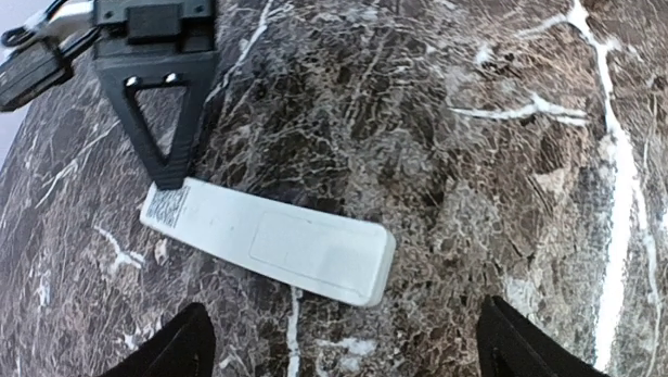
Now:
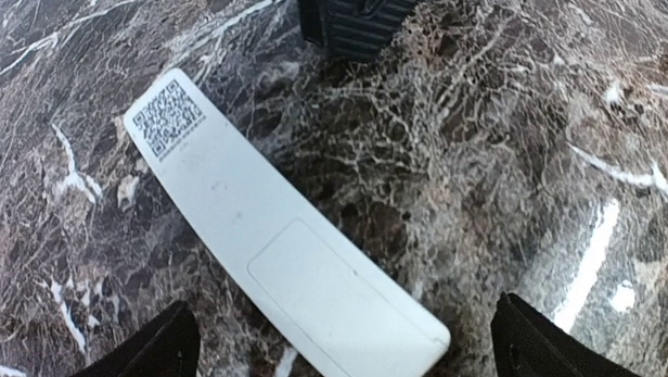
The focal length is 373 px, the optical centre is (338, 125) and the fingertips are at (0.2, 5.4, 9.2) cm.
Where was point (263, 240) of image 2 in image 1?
[251, 234]
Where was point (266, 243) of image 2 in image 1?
[254, 235]
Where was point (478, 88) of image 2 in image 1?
[372, 95]
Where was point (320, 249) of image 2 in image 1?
[284, 220]
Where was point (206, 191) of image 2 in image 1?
[207, 227]
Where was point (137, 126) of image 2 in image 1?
[150, 217]
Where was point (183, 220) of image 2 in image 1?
[202, 253]
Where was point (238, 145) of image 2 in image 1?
[218, 192]
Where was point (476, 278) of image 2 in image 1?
[402, 228]
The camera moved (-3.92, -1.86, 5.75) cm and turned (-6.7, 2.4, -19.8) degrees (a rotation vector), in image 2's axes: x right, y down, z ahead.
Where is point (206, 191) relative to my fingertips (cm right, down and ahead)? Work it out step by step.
In image 1: (207, 227)
Lens distortion: small
Corrected for the turn = (207, 227) rotated by (6.7, -2.4, 19.8) degrees = (172, 131)
Shift in y = 131 − 191 = -60 px
Pixels from centre = 131 − 125 = 6 px
Depth = (focal length × move down − pixels from centre × move ahead) / shift = (373 × (-1.86) − 6 × 5.75) / (-60) = (-693.78 − 34.5) / (-60) = -728.28 / (-60) = 12.1 cm
Right of the camera ≈ -4.5 cm
Down from the camera ≈ 2.3 cm
From the fingertips = (right, down, depth) − fingertips = (-4.5, 2.3, 12.1) − (0.2, 5.4, 9.2) = (-4.7, -3.1, 2.9) cm
If I closed now, would that point be between the fingertips? no
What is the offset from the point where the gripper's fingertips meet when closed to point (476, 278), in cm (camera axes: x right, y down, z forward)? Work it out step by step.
In image 1: (402, 228)
Lens distortion: too large to triangulate
Estimated depth ≈ 11.6 cm
Right of the camera ≈ 4.8 cm
Down from the camera ≈ 5.3 cm
From the fingertips = (right, down, depth) − fingertips = (4.8, 5.3, 11.6) − (0.2, 5.4, 9.2) = (4.6, -0.1, 2.4) cm
If I closed now, would that point be between the fingertips? no
